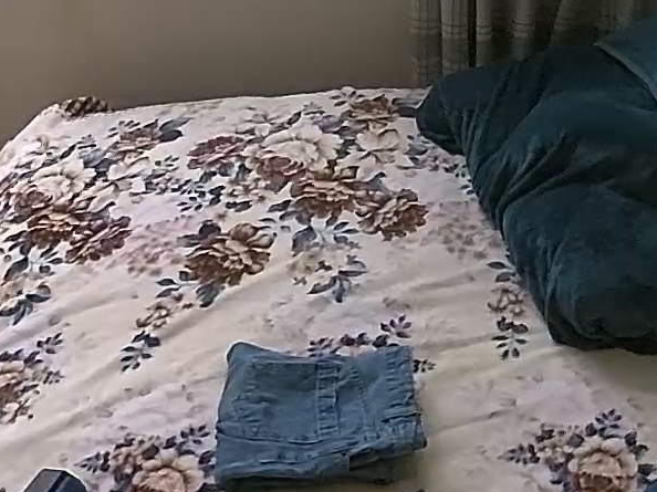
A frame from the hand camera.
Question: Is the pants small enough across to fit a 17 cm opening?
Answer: no

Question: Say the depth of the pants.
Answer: I'd say 89.0 cm.

